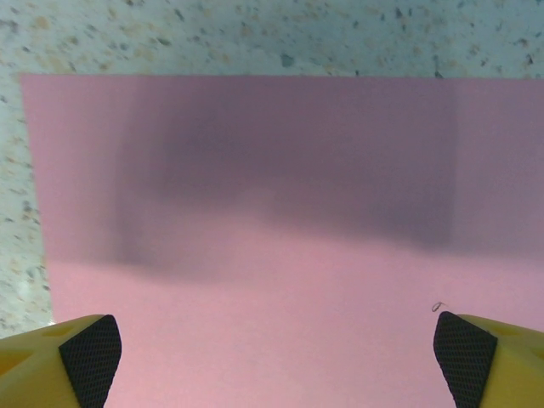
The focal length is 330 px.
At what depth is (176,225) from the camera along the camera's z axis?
115 mm

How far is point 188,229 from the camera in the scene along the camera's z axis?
11.5 cm

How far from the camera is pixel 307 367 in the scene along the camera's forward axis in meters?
0.127

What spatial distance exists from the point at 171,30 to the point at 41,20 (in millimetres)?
39

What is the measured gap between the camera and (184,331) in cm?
12.3

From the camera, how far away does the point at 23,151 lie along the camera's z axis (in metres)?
0.108

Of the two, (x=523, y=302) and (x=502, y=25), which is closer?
(x=502, y=25)

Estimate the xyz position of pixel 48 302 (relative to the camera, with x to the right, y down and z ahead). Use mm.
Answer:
(-82, 35, 120)

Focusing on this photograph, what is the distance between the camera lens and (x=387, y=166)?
0.366ft

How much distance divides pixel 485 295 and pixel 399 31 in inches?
3.85

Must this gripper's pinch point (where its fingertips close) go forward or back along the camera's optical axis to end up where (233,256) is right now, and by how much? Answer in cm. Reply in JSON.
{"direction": "forward", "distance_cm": 2.4}

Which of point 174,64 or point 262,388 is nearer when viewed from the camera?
point 174,64

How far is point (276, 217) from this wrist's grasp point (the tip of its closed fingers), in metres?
0.038

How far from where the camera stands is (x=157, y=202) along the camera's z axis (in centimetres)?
11.3

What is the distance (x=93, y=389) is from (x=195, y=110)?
8.3cm

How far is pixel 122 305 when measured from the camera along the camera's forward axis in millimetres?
121

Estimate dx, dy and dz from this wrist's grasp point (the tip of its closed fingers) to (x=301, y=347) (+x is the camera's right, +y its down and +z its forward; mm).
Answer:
(9, 18, 33)

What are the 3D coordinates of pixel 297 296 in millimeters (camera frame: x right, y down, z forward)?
(9, 32, 121)

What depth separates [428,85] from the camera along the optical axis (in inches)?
4.18

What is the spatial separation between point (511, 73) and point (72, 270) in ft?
0.532

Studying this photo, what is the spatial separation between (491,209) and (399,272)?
0.039 metres

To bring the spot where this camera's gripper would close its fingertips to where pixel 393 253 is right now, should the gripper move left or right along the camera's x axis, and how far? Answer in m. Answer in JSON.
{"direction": "right", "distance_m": 0.041}

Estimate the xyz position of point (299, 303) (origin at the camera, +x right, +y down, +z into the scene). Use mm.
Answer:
(10, 35, 122)

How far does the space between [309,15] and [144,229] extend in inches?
3.46
